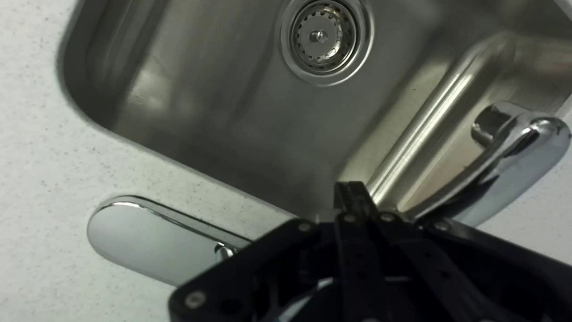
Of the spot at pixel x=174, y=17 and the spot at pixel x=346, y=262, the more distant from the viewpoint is the spot at pixel x=174, y=17.
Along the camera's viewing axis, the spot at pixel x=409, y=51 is 41.5 centimetres out.
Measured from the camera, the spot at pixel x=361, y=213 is 13.4 centimetres away.
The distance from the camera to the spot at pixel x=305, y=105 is 42.0 centimetres.
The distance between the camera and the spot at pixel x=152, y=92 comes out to 36.8 centimetres.
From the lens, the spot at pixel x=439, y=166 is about 42.3 centimetres away.
